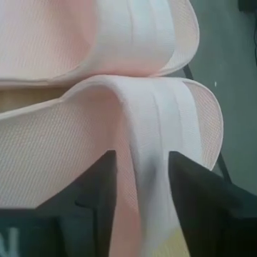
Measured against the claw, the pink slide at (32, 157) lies left.
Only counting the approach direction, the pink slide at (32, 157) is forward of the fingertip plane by 0.3 in.
